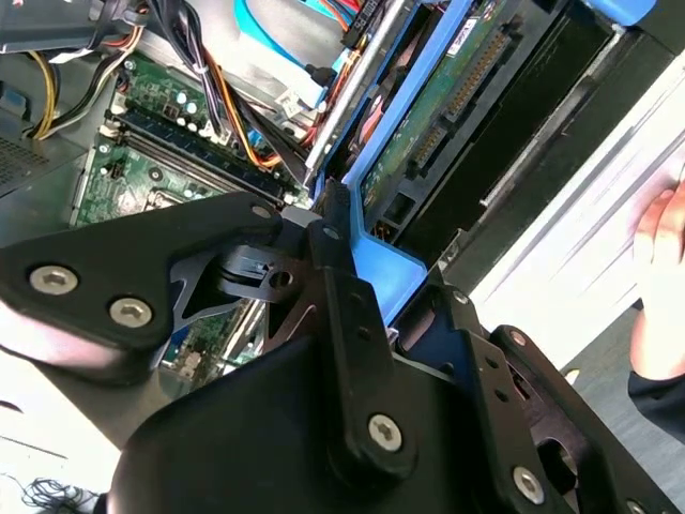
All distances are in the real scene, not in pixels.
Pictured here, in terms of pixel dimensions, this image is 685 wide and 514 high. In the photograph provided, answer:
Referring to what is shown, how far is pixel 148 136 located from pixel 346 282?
0.960 ft

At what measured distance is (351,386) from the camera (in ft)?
0.23

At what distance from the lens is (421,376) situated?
8.8 centimetres

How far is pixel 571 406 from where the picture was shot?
3.89 inches

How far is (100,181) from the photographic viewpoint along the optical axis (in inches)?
14.01

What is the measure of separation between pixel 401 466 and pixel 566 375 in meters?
1.83

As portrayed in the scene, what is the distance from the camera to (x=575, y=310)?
0.44m

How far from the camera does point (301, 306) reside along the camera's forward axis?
99mm

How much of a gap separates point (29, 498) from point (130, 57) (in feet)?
7.24

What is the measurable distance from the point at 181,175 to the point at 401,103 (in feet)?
0.84

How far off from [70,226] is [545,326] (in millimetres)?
483

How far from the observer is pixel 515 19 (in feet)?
0.36

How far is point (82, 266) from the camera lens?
0.07m

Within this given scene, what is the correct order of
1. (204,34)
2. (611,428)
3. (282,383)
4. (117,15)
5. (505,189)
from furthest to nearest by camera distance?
(611,428) > (204,34) > (117,15) > (505,189) > (282,383)

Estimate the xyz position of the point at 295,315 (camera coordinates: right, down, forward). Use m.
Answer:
(-0.011, 0.014, 0.100)

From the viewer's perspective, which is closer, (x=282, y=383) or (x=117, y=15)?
(x=282, y=383)

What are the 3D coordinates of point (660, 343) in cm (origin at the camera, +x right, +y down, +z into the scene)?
(35.9, 10.0, 47.0)

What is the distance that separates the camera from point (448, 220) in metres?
0.13

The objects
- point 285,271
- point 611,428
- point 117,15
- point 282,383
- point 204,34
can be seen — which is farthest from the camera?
point 611,428

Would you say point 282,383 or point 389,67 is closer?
point 282,383

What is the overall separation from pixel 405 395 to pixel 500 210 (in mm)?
144

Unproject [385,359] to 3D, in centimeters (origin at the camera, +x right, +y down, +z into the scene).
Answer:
(0.8, 1.9, 7.8)

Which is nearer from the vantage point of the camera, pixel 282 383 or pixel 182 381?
pixel 282 383
